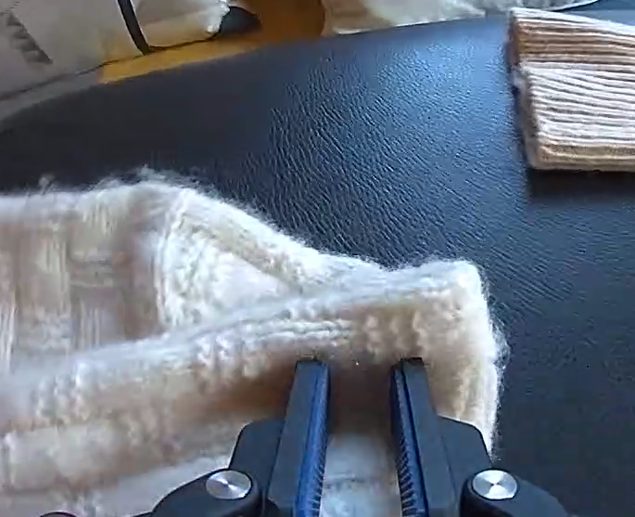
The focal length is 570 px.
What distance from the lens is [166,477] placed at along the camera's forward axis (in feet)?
0.377

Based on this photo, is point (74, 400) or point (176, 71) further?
point (176, 71)

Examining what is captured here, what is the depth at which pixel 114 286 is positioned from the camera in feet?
0.477

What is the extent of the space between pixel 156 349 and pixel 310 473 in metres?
0.053

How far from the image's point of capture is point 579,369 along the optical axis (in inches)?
5.44

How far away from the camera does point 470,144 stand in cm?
18.6

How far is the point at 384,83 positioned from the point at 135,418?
0.502ft

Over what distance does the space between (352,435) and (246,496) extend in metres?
0.043

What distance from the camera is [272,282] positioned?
14.7 centimetres

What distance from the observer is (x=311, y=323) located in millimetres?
119

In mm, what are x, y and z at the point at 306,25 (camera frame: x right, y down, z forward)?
(-15, -261, 601)

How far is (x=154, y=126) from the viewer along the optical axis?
214mm

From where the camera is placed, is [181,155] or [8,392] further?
[181,155]

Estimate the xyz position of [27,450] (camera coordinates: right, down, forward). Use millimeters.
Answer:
(-69, 46, 116)

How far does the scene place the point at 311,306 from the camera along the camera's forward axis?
121 mm

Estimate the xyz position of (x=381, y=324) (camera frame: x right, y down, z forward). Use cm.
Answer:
(1.3, 1.4, 11.6)

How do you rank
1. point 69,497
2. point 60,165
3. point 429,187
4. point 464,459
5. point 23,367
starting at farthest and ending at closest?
point 60,165 > point 429,187 > point 23,367 > point 69,497 > point 464,459

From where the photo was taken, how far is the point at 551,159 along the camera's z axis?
0.552ft

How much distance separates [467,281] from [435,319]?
0.011 metres

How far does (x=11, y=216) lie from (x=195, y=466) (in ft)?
0.326

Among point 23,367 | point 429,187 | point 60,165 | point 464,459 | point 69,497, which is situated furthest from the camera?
point 60,165

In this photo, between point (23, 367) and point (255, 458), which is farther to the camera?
point (23, 367)

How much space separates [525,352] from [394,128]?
0.093 m
